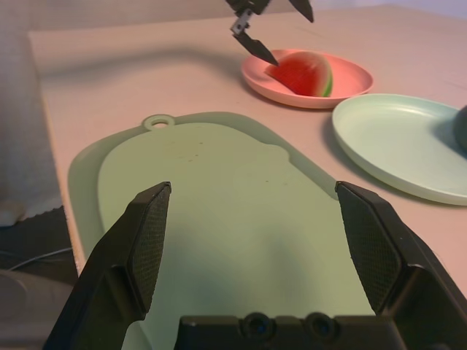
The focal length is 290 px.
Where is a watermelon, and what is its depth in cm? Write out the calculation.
Pixel: (303, 71)
Edges: (268, 74), (331, 74)
Size in the image = 331 − 268 = 63 px
Physical size ≈ 9.7 cm
Distance from the camera = focal length × physical size ÷ size in the image = 290 × 9.7 ÷ 63 = 44.7 cm
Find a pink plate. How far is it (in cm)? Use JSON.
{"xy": [352, 79], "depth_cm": 44.2}
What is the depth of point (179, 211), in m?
0.244
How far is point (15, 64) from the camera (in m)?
0.793
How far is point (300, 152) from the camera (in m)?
0.315
